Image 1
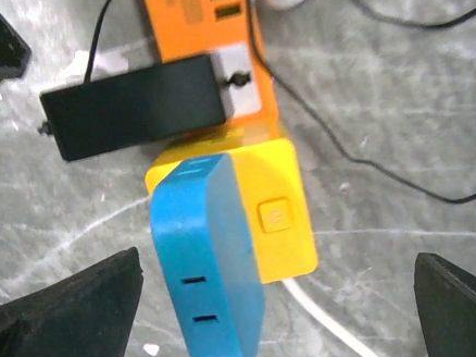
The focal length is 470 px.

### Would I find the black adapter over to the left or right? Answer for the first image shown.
Left.

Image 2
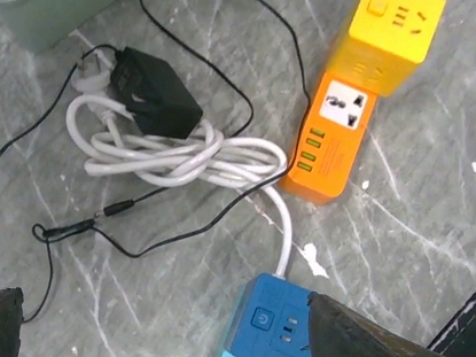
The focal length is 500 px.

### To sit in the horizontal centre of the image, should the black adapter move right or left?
Right.

